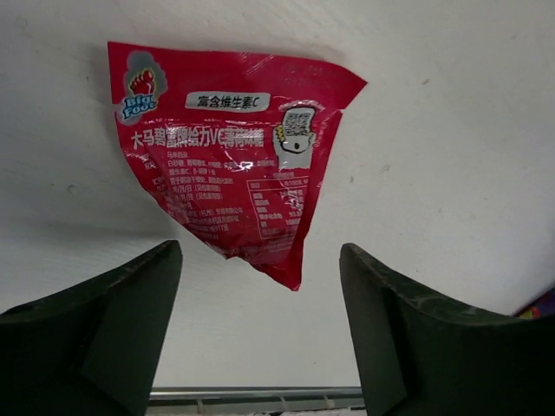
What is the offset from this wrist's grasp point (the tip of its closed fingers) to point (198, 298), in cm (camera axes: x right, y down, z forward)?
(-3.5, 3.2, 4.1)

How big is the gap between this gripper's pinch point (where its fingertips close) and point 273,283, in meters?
0.062

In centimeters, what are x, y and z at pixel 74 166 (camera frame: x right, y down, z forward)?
(-7.2, -1.6, 12.3)

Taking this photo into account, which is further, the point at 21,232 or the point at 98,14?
the point at 21,232

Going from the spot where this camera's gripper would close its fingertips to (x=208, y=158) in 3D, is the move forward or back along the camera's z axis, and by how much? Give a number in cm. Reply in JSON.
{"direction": "back", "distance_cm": 2.3}

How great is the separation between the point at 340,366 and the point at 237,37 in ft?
0.965

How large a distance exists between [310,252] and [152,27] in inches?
5.41

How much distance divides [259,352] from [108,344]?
0.180m

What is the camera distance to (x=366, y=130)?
158 mm

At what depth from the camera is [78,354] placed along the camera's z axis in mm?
73

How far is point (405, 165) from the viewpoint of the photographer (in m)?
0.181

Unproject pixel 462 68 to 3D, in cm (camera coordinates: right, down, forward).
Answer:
(8.8, -6.5, 15.5)

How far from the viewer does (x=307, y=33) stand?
122 mm

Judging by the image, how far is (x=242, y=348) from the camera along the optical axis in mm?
238

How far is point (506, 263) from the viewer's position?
298mm

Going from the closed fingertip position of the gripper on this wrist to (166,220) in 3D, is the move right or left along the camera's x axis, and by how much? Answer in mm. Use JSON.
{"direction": "left", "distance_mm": 41}

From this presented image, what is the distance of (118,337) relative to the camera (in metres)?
0.091

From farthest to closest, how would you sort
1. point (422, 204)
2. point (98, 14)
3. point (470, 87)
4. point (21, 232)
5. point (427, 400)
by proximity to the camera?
point (422, 204)
point (470, 87)
point (21, 232)
point (98, 14)
point (427, 400)

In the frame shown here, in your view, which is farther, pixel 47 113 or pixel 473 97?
pixel 473 97

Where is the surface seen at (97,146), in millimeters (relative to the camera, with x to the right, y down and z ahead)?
(-62, -23, 122)

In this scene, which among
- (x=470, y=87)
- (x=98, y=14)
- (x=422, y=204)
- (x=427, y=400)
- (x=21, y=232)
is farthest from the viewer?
(x=422, y=204)

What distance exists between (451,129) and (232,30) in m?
0.125

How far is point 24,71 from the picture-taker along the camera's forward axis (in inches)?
3.99

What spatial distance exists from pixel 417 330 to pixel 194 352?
0.604 ft

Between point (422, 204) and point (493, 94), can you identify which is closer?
point (493, 94)

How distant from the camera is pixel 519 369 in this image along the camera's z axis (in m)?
0.046

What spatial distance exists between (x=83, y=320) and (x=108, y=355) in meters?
0.017
